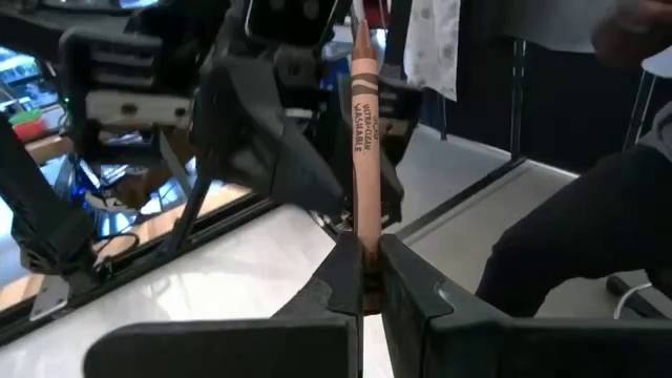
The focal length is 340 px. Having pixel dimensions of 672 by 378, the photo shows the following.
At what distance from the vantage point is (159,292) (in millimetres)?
555

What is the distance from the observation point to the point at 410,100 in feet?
0.78

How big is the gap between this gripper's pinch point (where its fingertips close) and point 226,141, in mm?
107

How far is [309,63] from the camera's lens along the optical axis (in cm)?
21.3

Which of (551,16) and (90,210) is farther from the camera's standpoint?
(551,16)

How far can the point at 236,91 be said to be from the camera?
16.3 cm

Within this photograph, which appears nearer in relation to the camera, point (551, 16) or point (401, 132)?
point (401, 132)

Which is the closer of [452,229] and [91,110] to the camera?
[91,110]

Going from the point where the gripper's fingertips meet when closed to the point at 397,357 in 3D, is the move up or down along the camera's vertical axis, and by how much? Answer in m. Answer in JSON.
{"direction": "down", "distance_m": 0.019}

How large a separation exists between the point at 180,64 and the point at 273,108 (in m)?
0.06

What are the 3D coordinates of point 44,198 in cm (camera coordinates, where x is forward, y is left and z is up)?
(45.2, 39.6, -0.9)

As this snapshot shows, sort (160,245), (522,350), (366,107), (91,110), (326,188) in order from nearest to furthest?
(522,350), (366,107), (326,188), (91,110), (160,245)

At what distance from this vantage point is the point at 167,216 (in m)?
0.66

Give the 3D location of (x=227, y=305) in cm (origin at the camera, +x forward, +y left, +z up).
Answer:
(50.0, 16.5, -16.6)

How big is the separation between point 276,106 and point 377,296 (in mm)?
109

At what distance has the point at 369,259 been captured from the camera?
95 mm

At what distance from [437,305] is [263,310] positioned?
454 mm

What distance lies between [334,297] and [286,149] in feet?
0.32

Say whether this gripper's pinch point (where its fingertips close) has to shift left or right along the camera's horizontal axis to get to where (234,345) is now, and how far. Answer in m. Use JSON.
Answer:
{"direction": "left", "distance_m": 0.021}

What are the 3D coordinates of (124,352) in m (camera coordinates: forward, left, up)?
(0.036, 0.023, -0.017)

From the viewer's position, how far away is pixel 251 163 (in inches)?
6.85

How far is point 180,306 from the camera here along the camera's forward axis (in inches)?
20.40

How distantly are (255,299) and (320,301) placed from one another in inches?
18.43

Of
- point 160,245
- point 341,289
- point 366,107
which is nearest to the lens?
point 341,289

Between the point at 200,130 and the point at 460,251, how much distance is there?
1.576ft

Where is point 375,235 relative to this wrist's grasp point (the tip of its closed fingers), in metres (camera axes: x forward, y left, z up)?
(-0.010, 0.000, 0.006)

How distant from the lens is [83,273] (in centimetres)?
53.2
